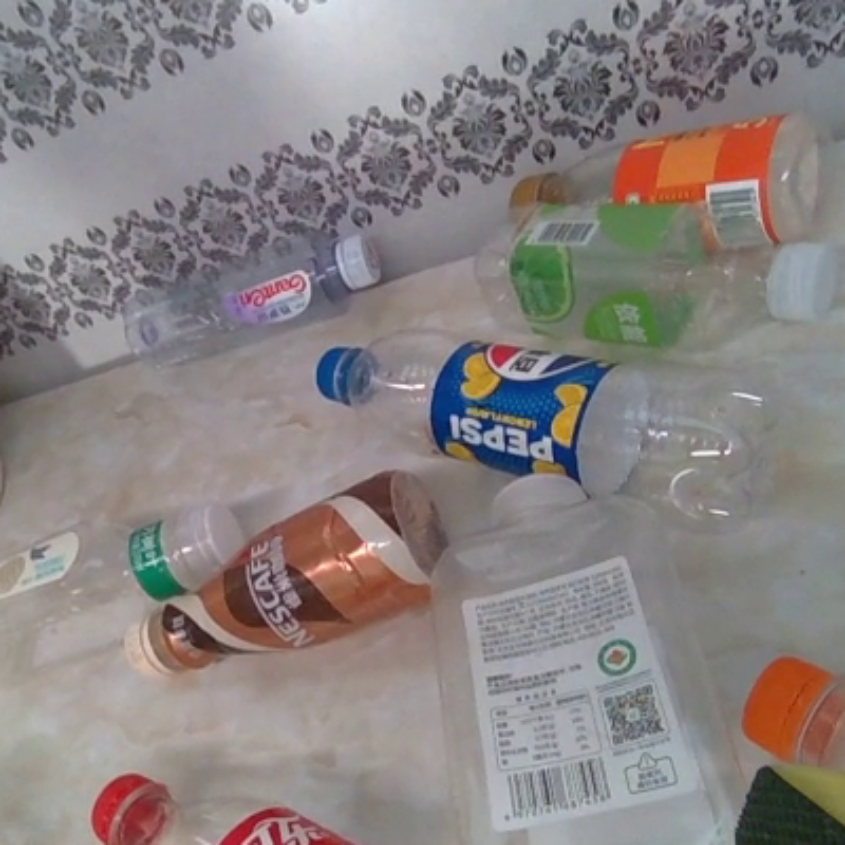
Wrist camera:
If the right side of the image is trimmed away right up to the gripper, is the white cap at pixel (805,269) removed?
Yes.
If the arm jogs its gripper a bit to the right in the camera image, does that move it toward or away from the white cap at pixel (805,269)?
Toward.
